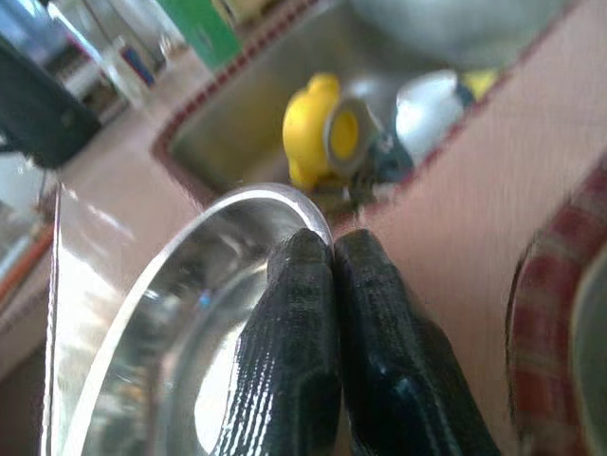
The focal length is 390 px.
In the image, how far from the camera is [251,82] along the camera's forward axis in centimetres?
53.0

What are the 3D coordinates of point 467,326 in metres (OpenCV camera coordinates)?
(0.053, 0.033, 0.122)

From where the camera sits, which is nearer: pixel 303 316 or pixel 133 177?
pixel 303 316

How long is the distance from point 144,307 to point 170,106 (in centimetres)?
45.2

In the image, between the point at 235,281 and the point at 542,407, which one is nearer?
the point at 542,407

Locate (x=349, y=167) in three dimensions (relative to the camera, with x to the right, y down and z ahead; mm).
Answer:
(56, -67, 464)

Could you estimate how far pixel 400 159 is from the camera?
35.6 cm

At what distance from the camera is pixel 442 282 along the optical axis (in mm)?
137

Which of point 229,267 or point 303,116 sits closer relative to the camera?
point 229,267

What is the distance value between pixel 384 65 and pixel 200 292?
452mm

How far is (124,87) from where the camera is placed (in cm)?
66.1

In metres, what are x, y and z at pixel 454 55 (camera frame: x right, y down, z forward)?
(0.171, -0.188, 0.428)

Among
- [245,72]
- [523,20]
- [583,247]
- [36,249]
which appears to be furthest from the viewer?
[36,249]

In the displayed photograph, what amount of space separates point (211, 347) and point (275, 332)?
0.13m

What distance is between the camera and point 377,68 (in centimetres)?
53.9

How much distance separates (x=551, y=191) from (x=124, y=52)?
2.289 feet

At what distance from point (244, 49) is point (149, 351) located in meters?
0.47

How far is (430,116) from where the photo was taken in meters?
0.32

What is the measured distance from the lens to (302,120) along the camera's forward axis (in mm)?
442

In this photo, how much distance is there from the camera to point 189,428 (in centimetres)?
16.3

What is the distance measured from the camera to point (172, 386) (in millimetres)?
178

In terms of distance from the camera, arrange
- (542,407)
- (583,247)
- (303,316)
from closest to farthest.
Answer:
(303,316) < (542,407) < (583,247)

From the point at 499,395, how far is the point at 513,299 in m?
0.03
